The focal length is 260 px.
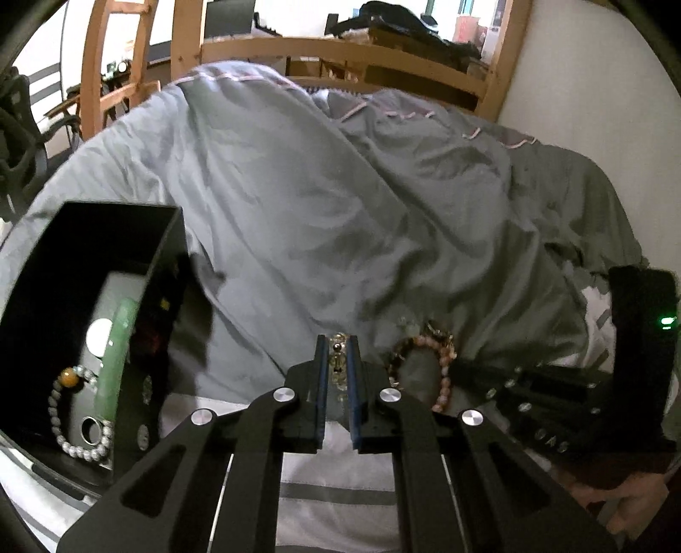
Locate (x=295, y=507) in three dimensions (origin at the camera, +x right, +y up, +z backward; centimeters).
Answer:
(-2.2, -11.5, -9.7)

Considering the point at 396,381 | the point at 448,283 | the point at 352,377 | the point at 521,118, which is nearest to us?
the point at 352,377

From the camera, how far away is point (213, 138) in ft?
0.899

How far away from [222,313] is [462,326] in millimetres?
178

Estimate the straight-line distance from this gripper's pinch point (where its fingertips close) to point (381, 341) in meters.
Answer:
0.054

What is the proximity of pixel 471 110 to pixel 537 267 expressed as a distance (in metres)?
1.002

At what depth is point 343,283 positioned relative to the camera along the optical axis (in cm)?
19.4

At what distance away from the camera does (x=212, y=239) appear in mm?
199

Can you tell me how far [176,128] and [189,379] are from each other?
1.120 ft

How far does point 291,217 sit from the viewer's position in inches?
8.56

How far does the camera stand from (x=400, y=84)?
0.715 m

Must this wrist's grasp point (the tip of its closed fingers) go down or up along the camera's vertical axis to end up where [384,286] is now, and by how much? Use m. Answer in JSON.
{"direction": "up", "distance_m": 0.032}

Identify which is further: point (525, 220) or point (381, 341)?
point (525, 220)

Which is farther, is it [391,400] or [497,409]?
[497,409]

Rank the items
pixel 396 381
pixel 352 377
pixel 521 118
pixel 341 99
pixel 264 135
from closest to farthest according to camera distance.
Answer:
pixel 352 377, pixel 396 381, pixel 264 135, pixel 341 99, pixel 521 118

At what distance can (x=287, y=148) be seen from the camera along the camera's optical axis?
25.5cm

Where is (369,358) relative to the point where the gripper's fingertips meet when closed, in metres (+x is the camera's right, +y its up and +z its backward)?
(0.021, -0.015, -0.036)

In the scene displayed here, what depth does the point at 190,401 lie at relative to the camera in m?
0.120

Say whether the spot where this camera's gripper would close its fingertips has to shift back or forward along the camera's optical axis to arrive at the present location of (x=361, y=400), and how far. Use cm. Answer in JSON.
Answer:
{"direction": "back", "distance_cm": 5.4}

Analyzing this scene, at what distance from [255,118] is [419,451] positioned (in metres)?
0.362

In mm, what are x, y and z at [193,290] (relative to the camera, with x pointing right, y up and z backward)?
(-104, -5, -168)

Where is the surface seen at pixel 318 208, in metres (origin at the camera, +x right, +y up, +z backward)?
(-0.017, 0.066, -0.223)

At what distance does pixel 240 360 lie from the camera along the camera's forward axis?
0.478 ft

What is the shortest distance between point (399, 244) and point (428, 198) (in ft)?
0.200

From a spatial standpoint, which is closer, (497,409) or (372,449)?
(372,449)

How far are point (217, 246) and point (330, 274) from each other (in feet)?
0.311

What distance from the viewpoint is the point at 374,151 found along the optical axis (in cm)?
29.6
